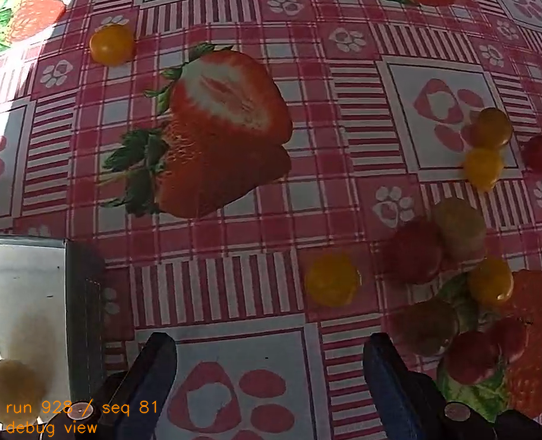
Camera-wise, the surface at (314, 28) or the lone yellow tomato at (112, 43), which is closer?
I'd say the lone yellow tomato at (112, 43).
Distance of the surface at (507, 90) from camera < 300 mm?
yes
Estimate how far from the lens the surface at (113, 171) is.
148 mm or so.
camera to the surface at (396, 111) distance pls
164 mm, roughly.
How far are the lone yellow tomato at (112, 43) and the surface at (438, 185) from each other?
That's roughly 166 mm.
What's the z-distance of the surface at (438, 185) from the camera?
About 155 mm.
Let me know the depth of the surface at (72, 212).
The surface at (72, 212) sits about 142 mm away.
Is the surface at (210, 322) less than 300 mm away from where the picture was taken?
yes
